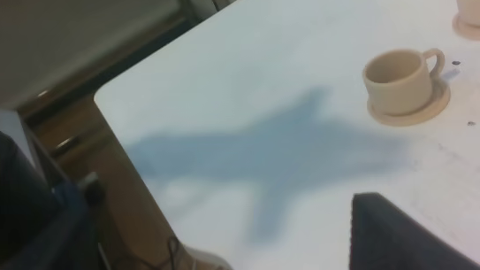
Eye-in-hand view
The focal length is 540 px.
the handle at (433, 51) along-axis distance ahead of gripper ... 0.373 metres
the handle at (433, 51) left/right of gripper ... right
